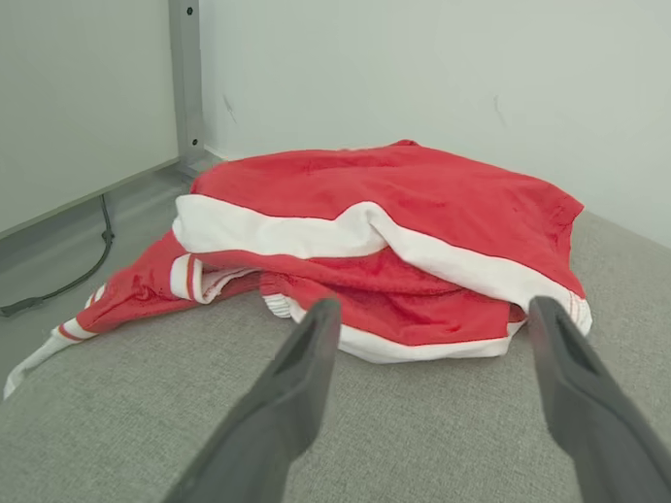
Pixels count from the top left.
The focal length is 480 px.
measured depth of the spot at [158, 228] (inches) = 36
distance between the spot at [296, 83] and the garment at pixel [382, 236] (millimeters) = 568
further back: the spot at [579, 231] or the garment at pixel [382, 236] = spot at [579, 231]
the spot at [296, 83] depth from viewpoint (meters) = 0.77
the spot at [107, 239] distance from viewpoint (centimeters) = 88
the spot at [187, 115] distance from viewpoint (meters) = 0.88
